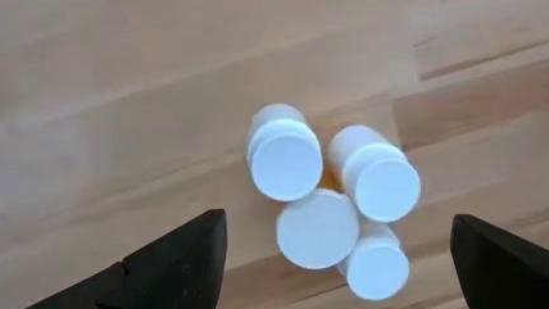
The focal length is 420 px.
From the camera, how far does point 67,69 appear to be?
0.256m

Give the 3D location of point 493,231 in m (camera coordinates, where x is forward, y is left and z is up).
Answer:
(0.090, -0.049, -0.017)

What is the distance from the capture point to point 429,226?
296 mm

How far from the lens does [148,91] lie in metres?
0.261

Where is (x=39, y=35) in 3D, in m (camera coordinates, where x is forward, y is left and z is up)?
(0.250, 0.134, 0.068)

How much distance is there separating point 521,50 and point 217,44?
19.8 cm

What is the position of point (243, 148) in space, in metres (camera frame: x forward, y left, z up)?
(0.274, 0.020, 0.004)

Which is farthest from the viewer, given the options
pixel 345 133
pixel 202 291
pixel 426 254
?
pixel 426 254

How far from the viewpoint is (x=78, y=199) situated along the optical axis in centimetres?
27.8

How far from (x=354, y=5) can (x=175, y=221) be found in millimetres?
182

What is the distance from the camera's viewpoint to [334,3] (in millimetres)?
251

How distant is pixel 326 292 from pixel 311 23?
192 millimetres

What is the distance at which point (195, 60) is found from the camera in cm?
25.7

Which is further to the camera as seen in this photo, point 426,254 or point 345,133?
point 426,254

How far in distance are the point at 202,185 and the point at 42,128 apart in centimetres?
10.1

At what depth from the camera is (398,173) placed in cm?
21.0

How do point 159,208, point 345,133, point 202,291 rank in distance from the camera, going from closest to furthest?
1. point 202,291
2. point 345,133
3. point 159,208

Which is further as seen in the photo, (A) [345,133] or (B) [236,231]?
(B) [236,231]

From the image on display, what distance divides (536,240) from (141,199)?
0.294m

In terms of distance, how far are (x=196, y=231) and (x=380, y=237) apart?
15.8cm

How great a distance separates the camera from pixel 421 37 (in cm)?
25.9

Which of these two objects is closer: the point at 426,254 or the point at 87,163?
the point at 87,163

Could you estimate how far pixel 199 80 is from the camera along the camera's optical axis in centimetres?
26.1
